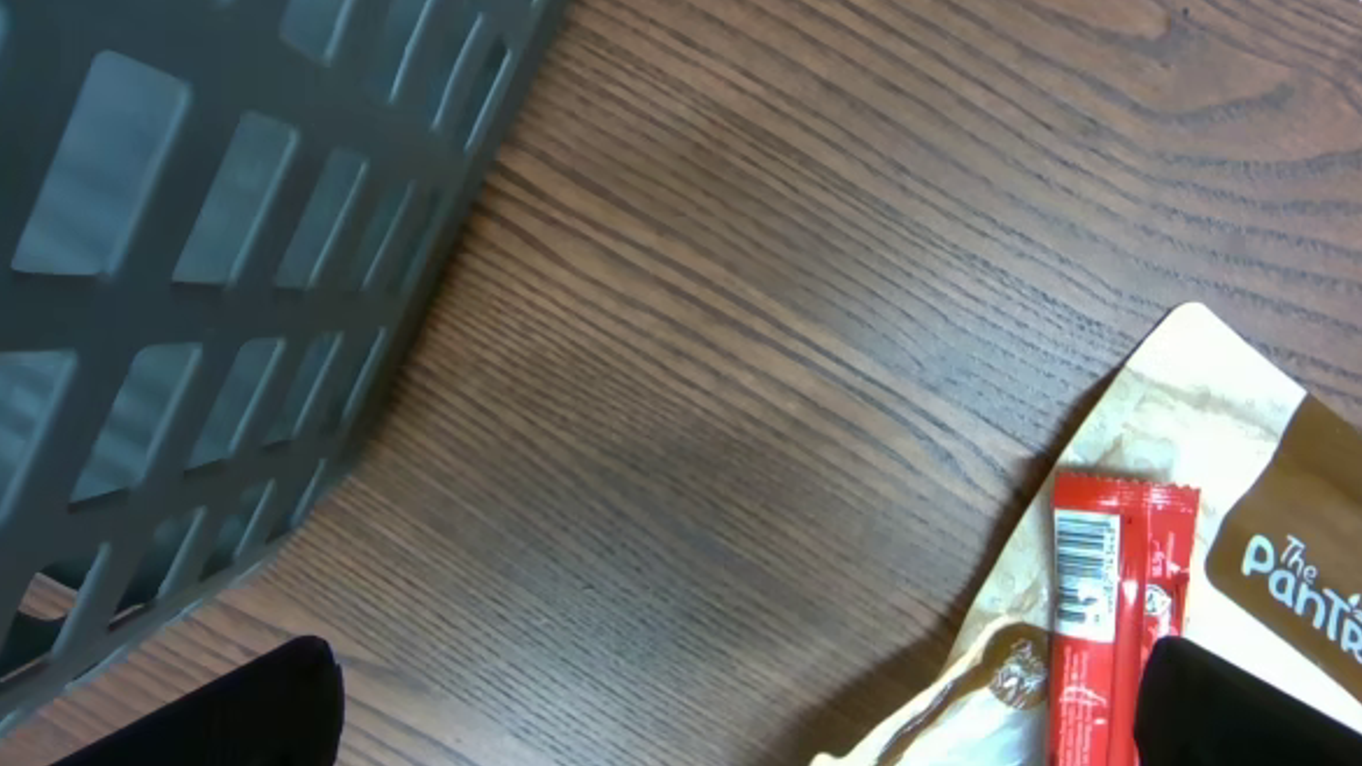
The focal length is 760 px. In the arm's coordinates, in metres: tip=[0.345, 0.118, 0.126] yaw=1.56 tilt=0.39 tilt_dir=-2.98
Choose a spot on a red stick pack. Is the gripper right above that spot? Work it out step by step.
Red stick pack: at (1125, 520)
Going straight down, the gripper lands at: (754, 497)
Offset right in the picture ~ 0.097 m
Offset up in the picture ~ 0.001 m
Picture right, in the arm's axes = (cos(yaw), sin(yaw)) = (cos(1.56), sin(1.56)) = (0.011, 1.000)
Picture up, in the arm's axes = (-sin(yaw), cos(yaw)) = (-1.000, 0.011)
Move = offset right * picture right + offset up * picture up = 0.097 * (0.011, 1.000) + 0.001 * (-1.000, 0.011) = (0.000, 0.097) m
Goal = tip + move = (0.345, 0.118) + (0.000, 0.097) = (0.345, 0.215) m
Length of the move = sqrt(0.000**2 + 0.097**2) = 0.097 m
Lined up (within 0.02 m)? 0.097 >= 0.02, so no
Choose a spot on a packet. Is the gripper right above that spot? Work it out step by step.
Packet: at (1325, 597)
Going straight down, the gripper lands at: (754, 497)
Offset right in the picture ~ 0.151 m
Offset up in the picture ~ -0.019 m
Picture right, in the arm's axes = (cos(yaw), sin(yaw)) = (cos(1.56), sin(1.56)) = (0.011, 1.000)
Picture up, in the arm's axes = (-sin(yaw), cos(yaw)) = (-1.000, 0.011)
Move = offset right * picture right + offset up * picture up = 0.151 * (0.011, 1.000) + (-0.019) * (-1.000, 0.011) = (0.021, 0.151) m
Goal = tip + move = (0.345, 0.118) + (0.021, 0.151) = (0.366, 0.269) m
Length of the move = sqrt(0.021**2 + 0.151**2) = 0.152 m
Lined up (within 0.02 m)? 0.152 >= 0.02, so no
